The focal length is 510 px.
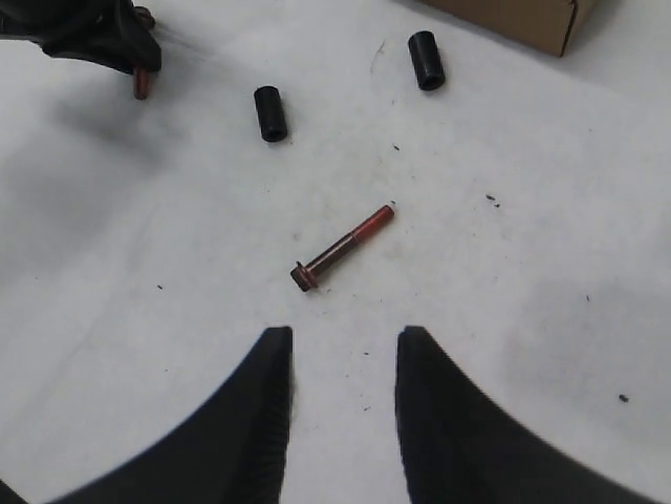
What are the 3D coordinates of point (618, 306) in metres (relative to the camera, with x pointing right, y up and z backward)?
(0.154, -0.042, -0.288)

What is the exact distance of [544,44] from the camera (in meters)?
0.331

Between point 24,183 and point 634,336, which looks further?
point 24,183

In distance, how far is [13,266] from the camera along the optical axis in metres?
0.370

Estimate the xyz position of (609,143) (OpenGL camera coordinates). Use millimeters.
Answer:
(163, 52, -315)

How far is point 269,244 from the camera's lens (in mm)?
337

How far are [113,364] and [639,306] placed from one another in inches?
12.45

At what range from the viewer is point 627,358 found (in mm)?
280

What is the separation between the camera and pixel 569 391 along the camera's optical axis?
281 millimetres

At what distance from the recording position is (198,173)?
0.363 metres

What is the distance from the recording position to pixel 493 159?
0.326 metres

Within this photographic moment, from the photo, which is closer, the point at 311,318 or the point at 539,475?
the point at 539,475

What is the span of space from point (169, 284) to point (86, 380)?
0.079 metres

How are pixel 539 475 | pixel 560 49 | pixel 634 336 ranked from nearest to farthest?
pixel 539 475 → pixel 634 336 → pixel 560 49

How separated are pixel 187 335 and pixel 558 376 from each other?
0.222 meters

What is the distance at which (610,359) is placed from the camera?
0.282m

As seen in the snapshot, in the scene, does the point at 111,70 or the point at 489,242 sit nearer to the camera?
the point at 489,242

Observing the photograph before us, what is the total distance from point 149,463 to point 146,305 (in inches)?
11.51

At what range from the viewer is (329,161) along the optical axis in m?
0.347

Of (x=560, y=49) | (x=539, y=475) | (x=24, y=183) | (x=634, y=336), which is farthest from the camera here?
(x=24, y=183)

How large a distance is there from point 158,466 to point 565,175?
0.986 ft

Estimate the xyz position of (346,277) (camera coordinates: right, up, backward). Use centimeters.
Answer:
(0.4, -3.0, -32.1)

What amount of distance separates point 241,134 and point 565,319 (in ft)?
0.789
